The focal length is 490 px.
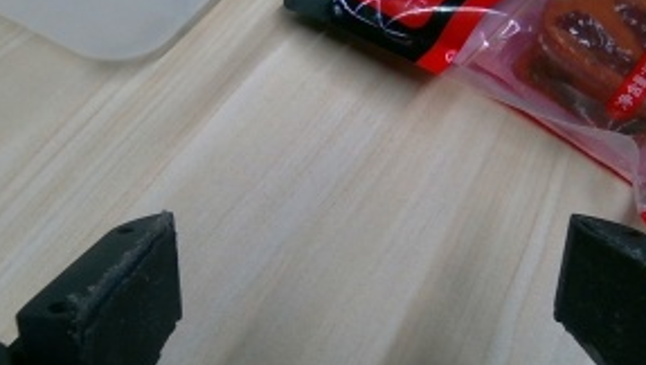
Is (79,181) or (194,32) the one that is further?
(194,32)

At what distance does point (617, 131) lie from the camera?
0.150m

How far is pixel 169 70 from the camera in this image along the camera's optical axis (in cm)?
17.2

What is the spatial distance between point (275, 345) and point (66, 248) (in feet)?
0.215

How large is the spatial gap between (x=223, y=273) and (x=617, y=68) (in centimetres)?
13.4

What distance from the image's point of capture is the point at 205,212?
5.68 inches

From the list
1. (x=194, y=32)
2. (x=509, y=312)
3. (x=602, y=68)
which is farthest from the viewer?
(x=194, y=32)

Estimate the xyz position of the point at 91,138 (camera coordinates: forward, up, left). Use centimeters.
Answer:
(15.6, 1.4, 7.4)

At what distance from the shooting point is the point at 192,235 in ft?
0.461

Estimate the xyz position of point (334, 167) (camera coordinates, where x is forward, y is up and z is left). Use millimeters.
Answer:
(154, 4, -3)

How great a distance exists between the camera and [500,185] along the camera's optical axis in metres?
0.153

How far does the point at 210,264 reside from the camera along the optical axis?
5.36 inches

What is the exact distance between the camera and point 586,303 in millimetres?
87

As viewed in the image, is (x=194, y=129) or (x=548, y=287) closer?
(x=548, y=287)

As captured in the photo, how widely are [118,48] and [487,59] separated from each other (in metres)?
0.124

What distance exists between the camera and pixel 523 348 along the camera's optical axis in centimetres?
12.7

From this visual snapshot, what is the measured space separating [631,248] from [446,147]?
0.085m

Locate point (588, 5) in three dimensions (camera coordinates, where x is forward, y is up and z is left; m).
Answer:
(0.165, 0.059, -0.089)

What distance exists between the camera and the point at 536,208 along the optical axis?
149mm

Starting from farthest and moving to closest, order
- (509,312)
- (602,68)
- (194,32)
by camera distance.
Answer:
(194,32), (602,68), (509,312)

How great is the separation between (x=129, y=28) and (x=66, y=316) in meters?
0.141

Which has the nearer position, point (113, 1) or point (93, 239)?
point (93, 239)

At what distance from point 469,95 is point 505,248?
0.189 feet
